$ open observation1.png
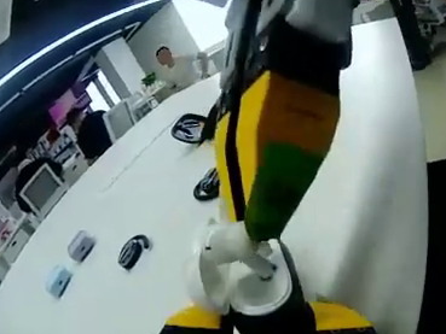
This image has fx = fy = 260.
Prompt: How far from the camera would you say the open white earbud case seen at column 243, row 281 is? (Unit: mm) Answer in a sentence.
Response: By my estimate, the open white earbud case seen at column 243, row 281 is 90 millimeters from the camera.

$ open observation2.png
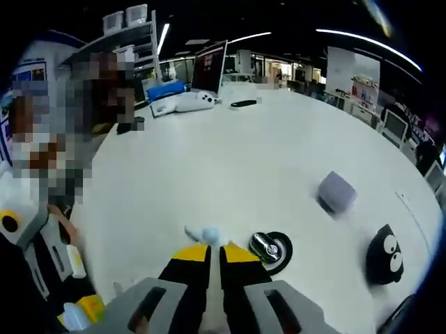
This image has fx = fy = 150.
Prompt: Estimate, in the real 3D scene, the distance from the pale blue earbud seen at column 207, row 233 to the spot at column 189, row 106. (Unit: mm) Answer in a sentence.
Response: Taking depth into account, the pale blue earbud seen at column 207, row 233 and the spot at column 189, row 106 are 418 millimeters apart.

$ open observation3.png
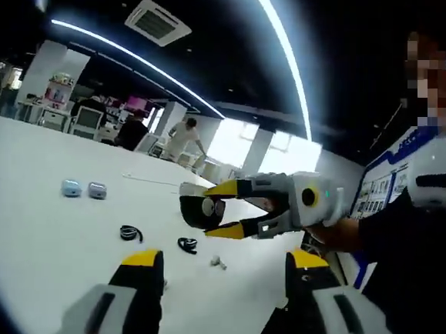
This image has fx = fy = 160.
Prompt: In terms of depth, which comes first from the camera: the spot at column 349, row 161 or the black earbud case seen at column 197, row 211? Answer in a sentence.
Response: In the depth comparison of the spot at column 349, row 161 and the black earbud case seen at column 197, row 211, the closer one is the black earbud case seen at column 197, row 211.

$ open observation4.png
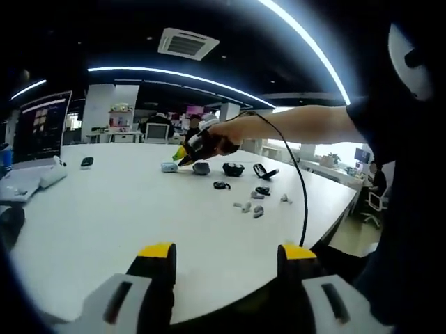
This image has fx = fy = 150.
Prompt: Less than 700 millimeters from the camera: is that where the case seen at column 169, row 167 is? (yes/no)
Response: yes

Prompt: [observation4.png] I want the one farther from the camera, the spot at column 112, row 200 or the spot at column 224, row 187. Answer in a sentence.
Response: Seen from the camera, of the spot at column 112, row 200 and the spot at column 224, row 187 the further one is the spot at column 224, row 187.

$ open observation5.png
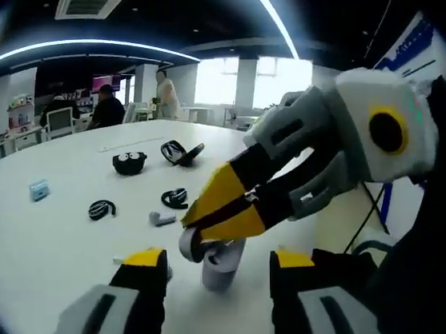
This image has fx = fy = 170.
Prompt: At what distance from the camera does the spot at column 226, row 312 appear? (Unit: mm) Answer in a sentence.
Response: The spot at column 226, row 312 appears at a camera distance of 96 millimeters.

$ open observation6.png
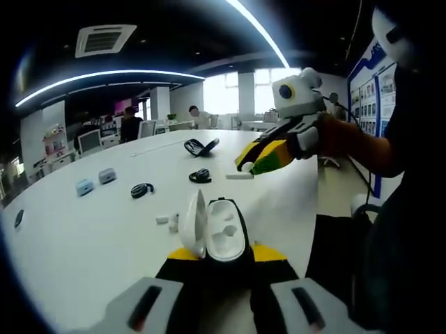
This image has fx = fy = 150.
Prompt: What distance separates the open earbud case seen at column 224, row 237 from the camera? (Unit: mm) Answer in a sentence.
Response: The open earbud case seen at column 224, row 237 lies at roughly 90 millimeters from the camera.

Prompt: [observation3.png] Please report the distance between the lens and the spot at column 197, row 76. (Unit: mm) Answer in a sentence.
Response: The spot at column 197, row 76 sits 3631 millimeters from the camera.

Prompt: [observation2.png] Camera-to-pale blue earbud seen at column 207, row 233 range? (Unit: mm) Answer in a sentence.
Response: The photo places the pale blue earbud seen at column 207, row 233 at a depth of 127 millimeters.

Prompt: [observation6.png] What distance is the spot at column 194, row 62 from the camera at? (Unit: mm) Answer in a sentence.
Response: By my estimate, the spot at column 194, row 62 is 3446 millimeters from the camera.

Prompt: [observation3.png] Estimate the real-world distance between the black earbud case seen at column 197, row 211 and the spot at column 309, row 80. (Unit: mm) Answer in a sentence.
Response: The real-world distance between the black earbud case seen at column 197, row 211 and the spot at column 309, row 80 is approximately 3056 millimeters.

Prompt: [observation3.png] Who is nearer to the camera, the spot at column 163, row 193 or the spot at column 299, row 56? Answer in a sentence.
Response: When the spot at column 163, row 193 and the spot at column 299, row 56 are compared by distance to the camera, the closer is the spot at column 163, row 193.

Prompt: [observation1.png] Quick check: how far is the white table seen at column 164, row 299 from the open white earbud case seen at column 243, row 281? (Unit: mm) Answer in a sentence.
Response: The white table seen at column 164, row 299 and the open white earbud case seen at column 243, row 281 sit about 115 millimeters from each other.

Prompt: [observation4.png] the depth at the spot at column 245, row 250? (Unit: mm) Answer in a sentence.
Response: The estimated depth of the spot at column 245, row 250 from the camera is 166 millimeters.

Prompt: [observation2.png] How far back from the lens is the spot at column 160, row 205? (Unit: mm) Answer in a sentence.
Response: The distance between the lens and the spot at column 160, row 205 is 163 millimeters.

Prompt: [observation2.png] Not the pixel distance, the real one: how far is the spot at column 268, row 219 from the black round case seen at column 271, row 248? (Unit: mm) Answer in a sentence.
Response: Going straight from the spot at column 268, row 219 to the black round case seen at column 271, row 248 covers 38 millimeters.

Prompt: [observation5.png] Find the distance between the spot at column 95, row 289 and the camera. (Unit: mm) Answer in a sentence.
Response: Looking through the camera, the spot at column 95, row 289 is about 45 millimeters away.

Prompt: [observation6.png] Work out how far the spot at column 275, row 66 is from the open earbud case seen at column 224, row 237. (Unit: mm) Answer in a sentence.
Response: The spot at column 275, row 66 and the open earbud case seen at column 224, row 237 sit about 5226 millimeters from each other.

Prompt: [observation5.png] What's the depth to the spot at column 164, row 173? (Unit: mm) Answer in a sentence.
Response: The range from the camera to the spot at column 164, row 173 is 327 millimeters.

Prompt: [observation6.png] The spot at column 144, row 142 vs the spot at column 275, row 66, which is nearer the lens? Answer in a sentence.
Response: Looking at the spot at column 144, row 142 and the spot at column 275, row 66, what sits nearer the lens is the spot at column 144, row 142.

